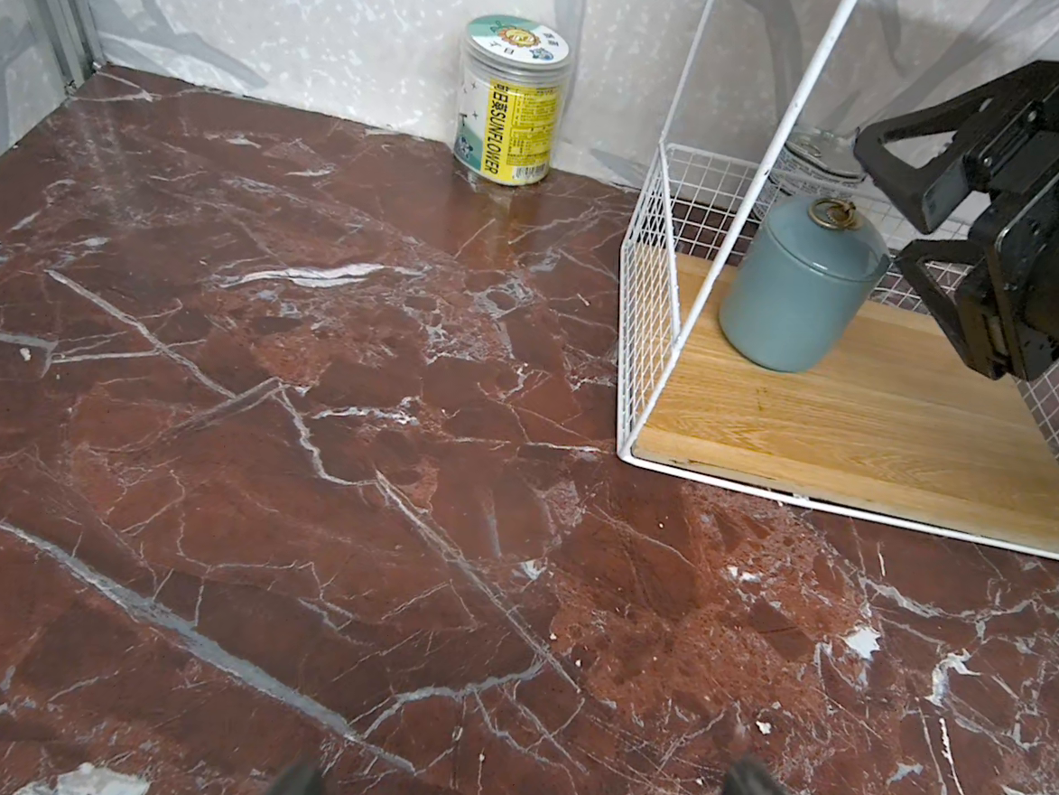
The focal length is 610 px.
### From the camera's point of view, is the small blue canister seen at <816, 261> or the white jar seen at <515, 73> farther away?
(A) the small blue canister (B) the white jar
B

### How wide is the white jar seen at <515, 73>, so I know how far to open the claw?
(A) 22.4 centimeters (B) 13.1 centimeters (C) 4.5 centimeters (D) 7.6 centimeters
D

